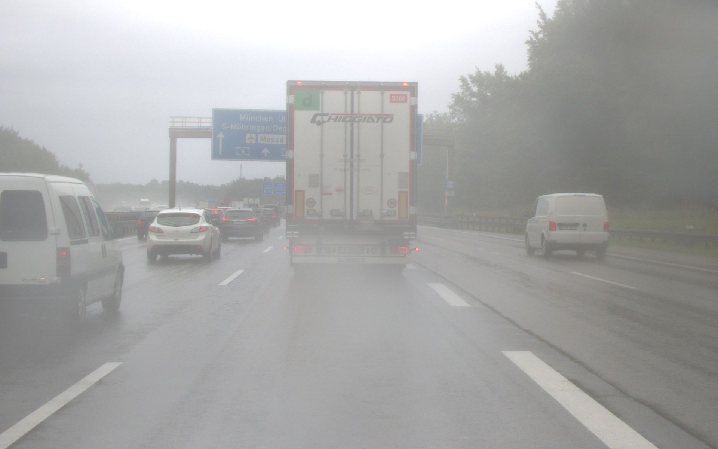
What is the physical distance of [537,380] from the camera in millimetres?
11423

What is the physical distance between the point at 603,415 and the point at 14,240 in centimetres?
765

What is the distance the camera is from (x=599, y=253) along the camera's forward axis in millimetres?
36942

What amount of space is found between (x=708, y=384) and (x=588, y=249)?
25.9 metres

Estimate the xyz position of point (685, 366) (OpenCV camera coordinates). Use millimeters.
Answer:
(3181, 1406, 12403)

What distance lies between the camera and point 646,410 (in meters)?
9.51

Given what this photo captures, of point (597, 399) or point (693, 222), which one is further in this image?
point (693, 222)

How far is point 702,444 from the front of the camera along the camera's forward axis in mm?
8360

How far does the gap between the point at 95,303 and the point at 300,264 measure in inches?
426

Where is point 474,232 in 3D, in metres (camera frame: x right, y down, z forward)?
(2.31, 0.25, 25.10)

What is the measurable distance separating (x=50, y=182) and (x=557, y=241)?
24.4 meters

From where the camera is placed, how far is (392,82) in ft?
82.5

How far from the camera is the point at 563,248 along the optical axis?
37301 mm

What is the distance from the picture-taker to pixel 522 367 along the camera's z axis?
473 inches

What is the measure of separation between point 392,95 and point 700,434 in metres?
17.1

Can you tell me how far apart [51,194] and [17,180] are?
42 centimetres

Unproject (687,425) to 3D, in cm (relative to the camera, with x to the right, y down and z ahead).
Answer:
(233, 143, 902)

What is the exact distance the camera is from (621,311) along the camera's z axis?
36790 mm

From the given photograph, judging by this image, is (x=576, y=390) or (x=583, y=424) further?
(x=576, y=390)

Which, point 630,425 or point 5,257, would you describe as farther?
point 5,257

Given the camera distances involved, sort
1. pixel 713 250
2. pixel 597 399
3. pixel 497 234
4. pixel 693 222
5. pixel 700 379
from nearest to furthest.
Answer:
1. pixel 597 399
2. pixel 700 379
3. pixel 497 234
4. pixel 713 250
5. pixel 693 222

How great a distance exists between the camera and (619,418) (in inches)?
370

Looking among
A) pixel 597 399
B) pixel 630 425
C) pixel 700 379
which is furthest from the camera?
pixel 700 379
